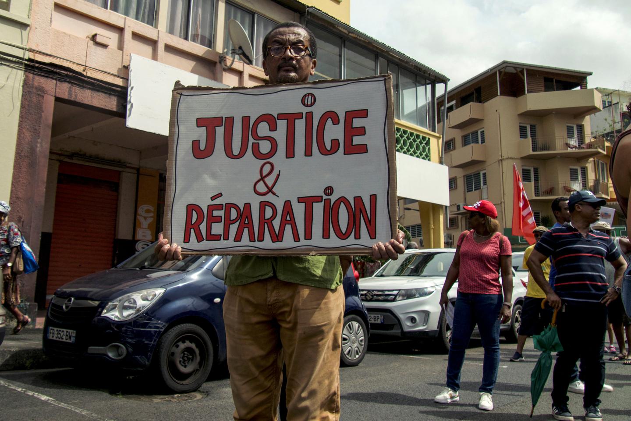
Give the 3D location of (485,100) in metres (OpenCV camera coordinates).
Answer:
(11.62, -7.52, 36.78)

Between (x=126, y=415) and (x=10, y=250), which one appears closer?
(x=126, y=415)

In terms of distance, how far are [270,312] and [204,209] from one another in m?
0.56

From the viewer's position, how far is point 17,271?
269 inches

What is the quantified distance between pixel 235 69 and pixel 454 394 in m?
8.68

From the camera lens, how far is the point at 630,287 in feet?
6.96

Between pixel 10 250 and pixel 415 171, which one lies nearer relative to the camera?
pixel 10 250

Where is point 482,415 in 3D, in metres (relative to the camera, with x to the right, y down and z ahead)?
(1.38, 1.69, 4.44)

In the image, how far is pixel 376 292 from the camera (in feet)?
27.1

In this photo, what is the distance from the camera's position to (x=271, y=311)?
223 centimetres

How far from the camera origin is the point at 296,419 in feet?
6.84

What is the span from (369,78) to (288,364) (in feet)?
4.24

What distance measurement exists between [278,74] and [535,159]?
36.5m

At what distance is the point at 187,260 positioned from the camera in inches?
227

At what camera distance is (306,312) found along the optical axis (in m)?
2.18

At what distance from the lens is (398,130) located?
15.5 metres

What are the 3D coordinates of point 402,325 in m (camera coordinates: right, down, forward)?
(1.27, 1.67, 7.84)

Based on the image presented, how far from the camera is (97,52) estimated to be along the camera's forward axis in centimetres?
947

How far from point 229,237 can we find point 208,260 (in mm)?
3555

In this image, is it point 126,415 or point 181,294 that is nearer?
point 126,415

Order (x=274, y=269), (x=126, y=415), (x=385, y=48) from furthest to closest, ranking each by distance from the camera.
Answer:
(x=385, y=48) → (x=126, y=415) → (x=274, y=269)

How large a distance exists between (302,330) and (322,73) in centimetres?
1261

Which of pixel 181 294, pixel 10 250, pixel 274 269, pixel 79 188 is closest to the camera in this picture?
pixel 274 269
